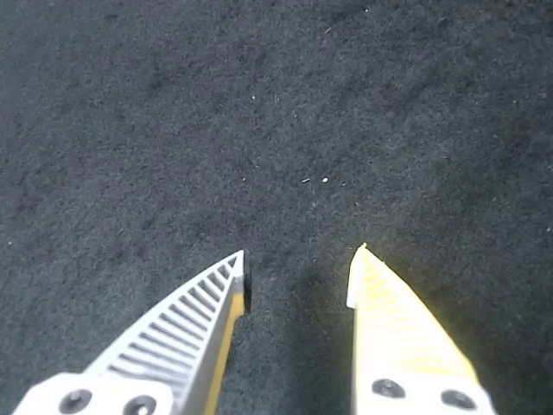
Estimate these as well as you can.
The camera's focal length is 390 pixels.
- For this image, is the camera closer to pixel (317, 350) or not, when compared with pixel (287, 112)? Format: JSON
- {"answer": true}
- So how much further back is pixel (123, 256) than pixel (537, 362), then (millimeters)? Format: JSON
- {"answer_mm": 39}
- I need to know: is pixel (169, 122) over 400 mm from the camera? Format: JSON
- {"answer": false}
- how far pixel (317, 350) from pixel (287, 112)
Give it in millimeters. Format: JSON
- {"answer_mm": 96}
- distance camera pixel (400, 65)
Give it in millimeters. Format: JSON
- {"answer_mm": 164}
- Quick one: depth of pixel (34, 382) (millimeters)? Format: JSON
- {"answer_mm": 165}
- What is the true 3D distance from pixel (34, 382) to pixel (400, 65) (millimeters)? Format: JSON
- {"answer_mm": 205}
